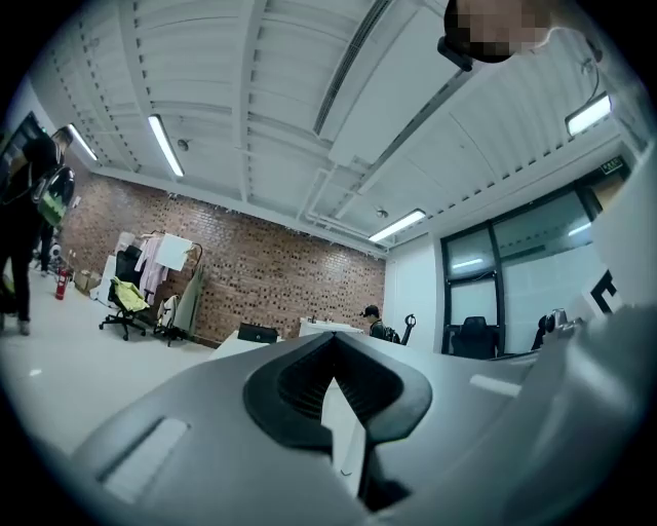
Question: Tell me how far it is between point (219, 335) and point (352, 329). Give it in metres.
Answer: 2.2 meters

Question: State how much farther from the camera point (297, 190) is than point (436, 137). Give it in metres.
Answer: 1.3 meters

Question: If I'm looking through this camera, how far away is point (219, 335)? Give it in metres.
Answer: 2.0 meters

Question: What's the depth to point (462, 329)? Give it in metres.
Answer: 1.4 meters

Question: If I'm looking through this camera, how far away is point (352, 329)? Give it in metres.
Answer: 2.5 meters

Question: How far off is point (445, 221) from whoever took this picture? Give it in metres.
Answer: 2.2 meters

Question: Tell me the distance between the camera and point (207, 353). Give it in metres.
Answer: 1.7 meters

